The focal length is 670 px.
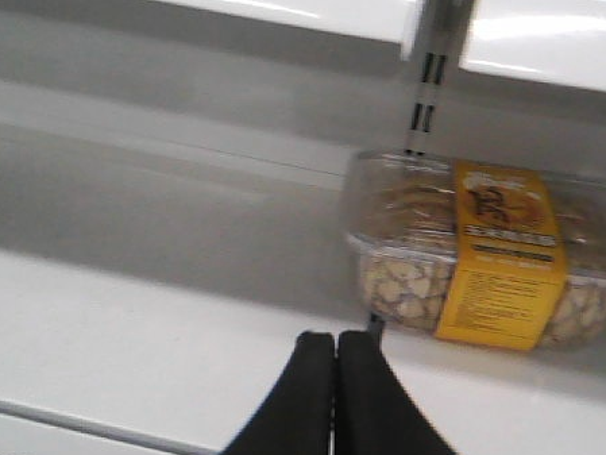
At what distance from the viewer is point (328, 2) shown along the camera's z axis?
0.799ft

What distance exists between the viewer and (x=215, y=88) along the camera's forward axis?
668mm

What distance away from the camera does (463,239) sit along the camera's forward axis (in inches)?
17.87

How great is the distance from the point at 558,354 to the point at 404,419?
0.45 meters

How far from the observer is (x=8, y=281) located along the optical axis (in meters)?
0.53

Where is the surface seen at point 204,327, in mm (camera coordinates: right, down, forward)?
(-73, 74, 503)

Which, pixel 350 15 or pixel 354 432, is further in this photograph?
pixel 350 15

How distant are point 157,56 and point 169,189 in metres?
0.13

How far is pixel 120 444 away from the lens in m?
0.41

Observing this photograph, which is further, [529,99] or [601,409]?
[529,99]

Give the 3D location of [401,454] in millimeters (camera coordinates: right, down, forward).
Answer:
(12, 27, 78)

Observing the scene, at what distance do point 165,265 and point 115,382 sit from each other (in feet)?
0.43

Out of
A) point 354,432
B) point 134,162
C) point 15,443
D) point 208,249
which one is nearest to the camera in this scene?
point 354,432

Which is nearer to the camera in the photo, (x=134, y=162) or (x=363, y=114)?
(x=363, y=114)

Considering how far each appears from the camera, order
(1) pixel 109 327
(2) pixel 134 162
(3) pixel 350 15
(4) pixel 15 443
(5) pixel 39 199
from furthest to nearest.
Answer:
(2) pixel 134 162 → (5) pixel 39 199 → (1) pixel 109 327 → (4) pixel 15 443 → (3) pixel 350 15

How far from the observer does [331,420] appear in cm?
9.1

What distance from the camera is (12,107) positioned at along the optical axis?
74.4cm

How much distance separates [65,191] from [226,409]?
0.32m

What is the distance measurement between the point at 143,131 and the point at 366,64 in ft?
0.83

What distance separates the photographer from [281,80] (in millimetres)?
646

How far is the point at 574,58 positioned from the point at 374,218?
0.921 feet

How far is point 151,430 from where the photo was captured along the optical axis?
1.384 ft

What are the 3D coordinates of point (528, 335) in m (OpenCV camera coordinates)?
(0.162, 0.078, 0.474)
